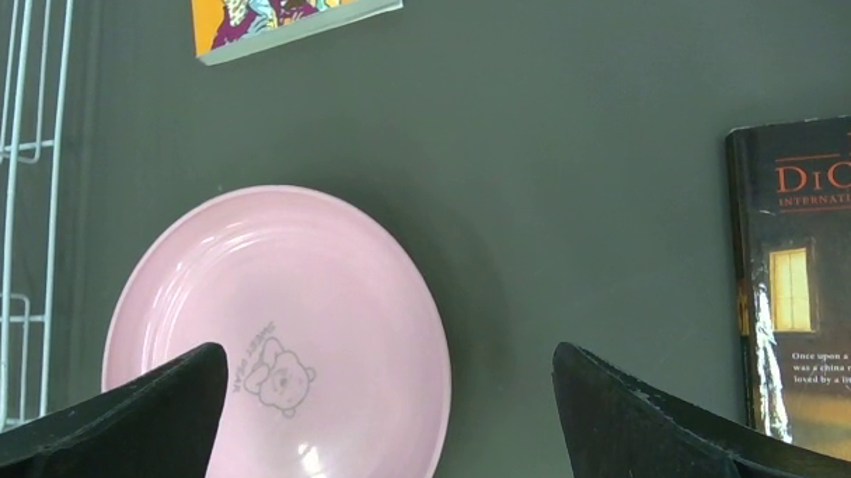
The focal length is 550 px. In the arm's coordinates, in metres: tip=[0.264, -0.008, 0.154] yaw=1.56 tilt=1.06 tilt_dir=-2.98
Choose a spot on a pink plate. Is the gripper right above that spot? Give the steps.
Pink plate: at (279, 274)
Where the gripper would land: (468, 360)
Gap right in the picture ≈ -0.101 m
Gap up in the picture ≈ 0.047 m
Picture right, in the arm's axes = (cos(yaw), sin(yaw)) = (cos(1.56), sin(1.56)) = (0.011, 1.000)
Picture up, in the arm's axes = (-sin(yaw), cos(yaw)) = (-1.000, 0.011)
Move = gap right * picture right + gap up * picture up = -0.101 * (0.011, 1.000) + 0.047 * (-1.000, 0.011) = (-0.048, -0.100) m
Target = tip + move = (0.264, -0.008) + (-0.048, -0.100) = (0.216, -0.108) m
Length of the move = sqrt((-0.048)^2 + (-0.100)^2) = 0.111 m
Lined up (within 0.02 m)? 0.111 >= 0.02, so no
